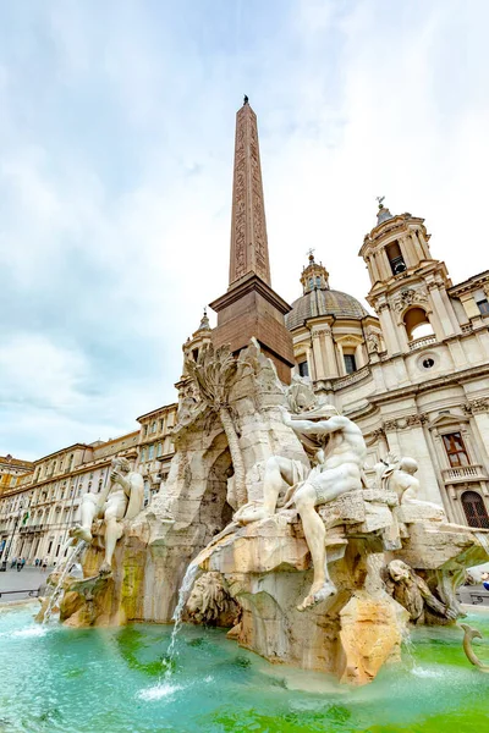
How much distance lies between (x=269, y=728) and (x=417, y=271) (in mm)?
27682

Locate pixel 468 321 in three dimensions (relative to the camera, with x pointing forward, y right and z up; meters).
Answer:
(22.38, 14.38, 2.86)

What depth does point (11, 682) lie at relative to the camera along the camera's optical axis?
3529 mm

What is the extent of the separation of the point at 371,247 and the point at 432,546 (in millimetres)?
28533

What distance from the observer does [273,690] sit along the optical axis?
3188mm

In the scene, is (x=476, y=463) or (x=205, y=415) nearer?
(x=205, y=415)

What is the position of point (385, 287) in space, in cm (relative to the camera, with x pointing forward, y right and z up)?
(2655, 1074, 600)

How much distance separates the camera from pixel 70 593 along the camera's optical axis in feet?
19.4

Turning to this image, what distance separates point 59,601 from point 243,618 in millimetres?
3831

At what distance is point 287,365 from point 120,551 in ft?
15.9

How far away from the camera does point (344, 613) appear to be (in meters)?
3.61

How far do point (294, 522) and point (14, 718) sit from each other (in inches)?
109

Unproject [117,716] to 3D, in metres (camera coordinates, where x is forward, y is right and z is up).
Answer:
(2.85, -1.03, -2.86)

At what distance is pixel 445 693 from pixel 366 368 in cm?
2450

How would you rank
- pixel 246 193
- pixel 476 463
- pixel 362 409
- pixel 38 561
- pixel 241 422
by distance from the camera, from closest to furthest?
pixel 241 422 < pixel 246 193 < pixel 476 463 < pixel 362 409 < pixel 38 561

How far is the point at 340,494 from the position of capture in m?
3.70

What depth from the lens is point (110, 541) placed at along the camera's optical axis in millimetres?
6117

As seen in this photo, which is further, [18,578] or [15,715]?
[18,578]

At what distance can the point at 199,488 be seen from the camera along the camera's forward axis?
22.5 ft

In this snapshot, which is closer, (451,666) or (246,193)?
(451,666)

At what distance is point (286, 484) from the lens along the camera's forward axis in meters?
4.55

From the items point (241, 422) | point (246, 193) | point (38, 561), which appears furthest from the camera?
point (38, 561)

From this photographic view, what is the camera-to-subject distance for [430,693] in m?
3.11
